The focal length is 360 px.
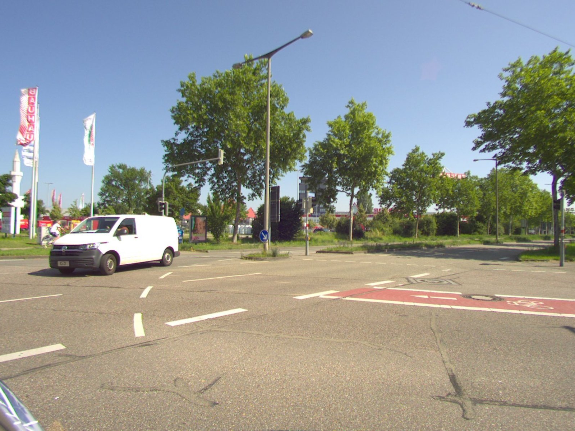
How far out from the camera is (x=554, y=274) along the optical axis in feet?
49.7

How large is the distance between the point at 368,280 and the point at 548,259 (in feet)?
45.8

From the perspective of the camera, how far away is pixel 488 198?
65.5 metres

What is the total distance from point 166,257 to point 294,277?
5.21m

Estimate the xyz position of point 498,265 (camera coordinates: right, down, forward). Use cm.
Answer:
(1094, 252, 1870)

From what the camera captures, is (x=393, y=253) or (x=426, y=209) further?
(x=426, y=209)

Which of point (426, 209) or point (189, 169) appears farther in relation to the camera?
point (426, 209)

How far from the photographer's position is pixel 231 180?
29.6m

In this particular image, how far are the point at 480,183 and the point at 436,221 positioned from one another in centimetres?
1051

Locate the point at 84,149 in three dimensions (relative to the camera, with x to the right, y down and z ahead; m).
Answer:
(-18.97, -6.03, 33.39)

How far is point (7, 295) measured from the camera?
27.2 feet

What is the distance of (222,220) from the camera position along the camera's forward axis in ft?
116

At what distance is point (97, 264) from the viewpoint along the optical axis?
11.0 m

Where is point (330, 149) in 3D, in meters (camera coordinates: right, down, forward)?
(4.22, -6.25, 34.93)

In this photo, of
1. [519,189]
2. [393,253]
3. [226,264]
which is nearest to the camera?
[226,264]

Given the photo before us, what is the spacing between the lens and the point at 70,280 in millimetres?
10928

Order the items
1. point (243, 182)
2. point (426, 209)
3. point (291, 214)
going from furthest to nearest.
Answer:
point (426, 209), point (291, 214), point (243, 182)

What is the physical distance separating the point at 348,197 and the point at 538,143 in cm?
2195

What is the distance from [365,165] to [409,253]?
1475 cm

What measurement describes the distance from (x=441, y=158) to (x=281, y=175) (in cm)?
2612

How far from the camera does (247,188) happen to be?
106 feet

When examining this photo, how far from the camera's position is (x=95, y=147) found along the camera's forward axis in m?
34.5

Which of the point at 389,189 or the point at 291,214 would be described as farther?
the point at 389,189
